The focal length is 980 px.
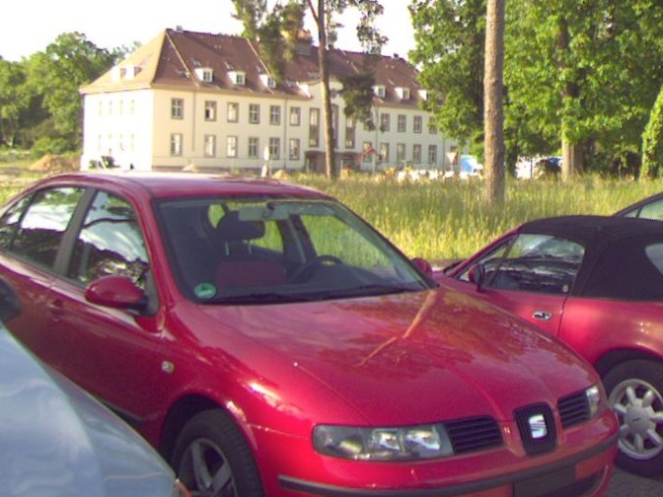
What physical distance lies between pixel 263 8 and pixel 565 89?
62.4ft

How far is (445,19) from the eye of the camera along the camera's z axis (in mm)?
77446

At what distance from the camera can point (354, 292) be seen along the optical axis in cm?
419

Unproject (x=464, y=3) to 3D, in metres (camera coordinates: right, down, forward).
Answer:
(10.10, -17.80, 72.55)

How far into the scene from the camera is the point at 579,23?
1734 inches

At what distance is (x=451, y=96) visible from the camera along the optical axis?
73085 millimetres

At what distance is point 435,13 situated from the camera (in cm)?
7131

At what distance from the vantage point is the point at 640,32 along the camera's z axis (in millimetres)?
46479

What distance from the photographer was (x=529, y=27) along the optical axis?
47.1 meters

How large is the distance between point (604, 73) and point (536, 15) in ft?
14.7

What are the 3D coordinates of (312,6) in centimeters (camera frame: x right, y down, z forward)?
(-102, -1333, 5545)

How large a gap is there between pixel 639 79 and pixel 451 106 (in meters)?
30.3

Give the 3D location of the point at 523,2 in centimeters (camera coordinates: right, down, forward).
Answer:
(951, -1167, 4710)

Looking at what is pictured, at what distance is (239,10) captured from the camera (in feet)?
182

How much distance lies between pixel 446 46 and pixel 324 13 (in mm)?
20330

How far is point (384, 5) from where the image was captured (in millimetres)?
56472

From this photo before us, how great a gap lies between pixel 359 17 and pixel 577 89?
15317mm

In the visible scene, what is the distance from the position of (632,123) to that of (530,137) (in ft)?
77.8
